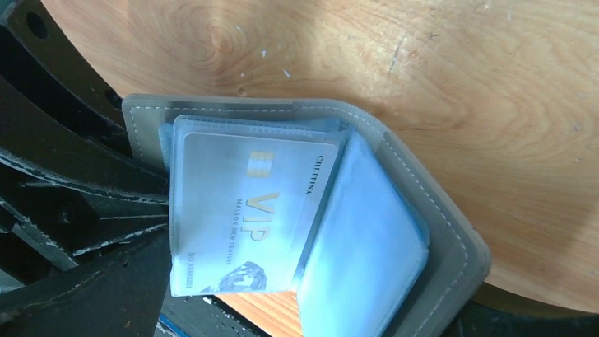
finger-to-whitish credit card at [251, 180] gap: 0.03 m
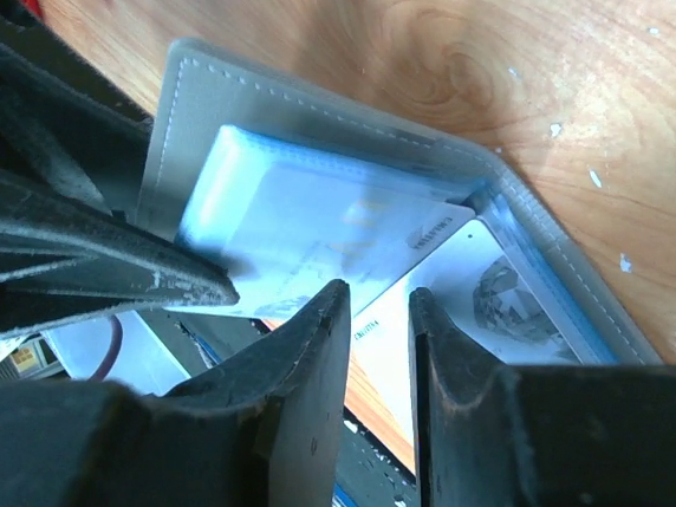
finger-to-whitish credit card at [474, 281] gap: 0.03 m
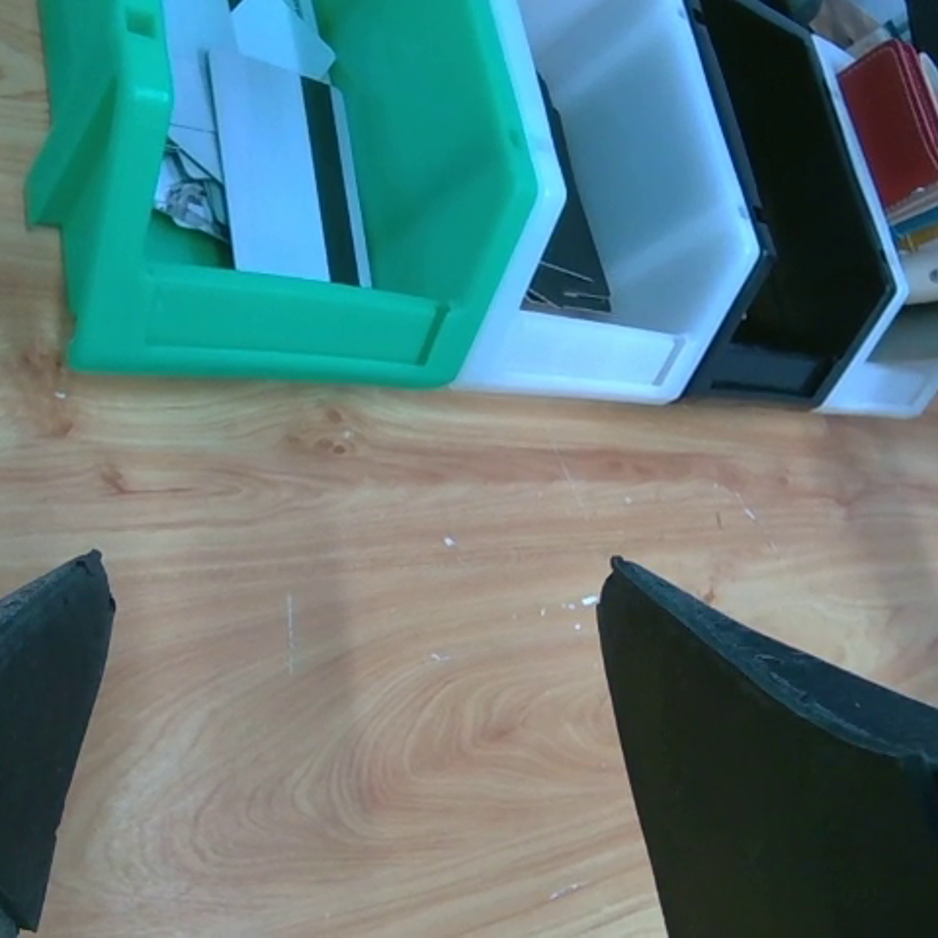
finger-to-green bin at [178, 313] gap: 0.09 m
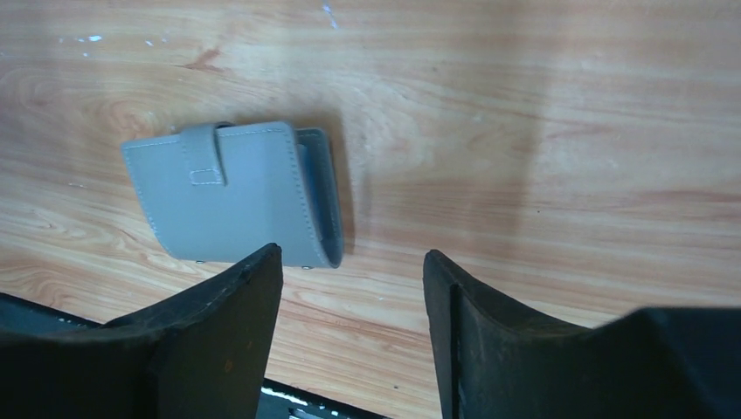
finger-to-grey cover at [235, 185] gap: 0.07 m
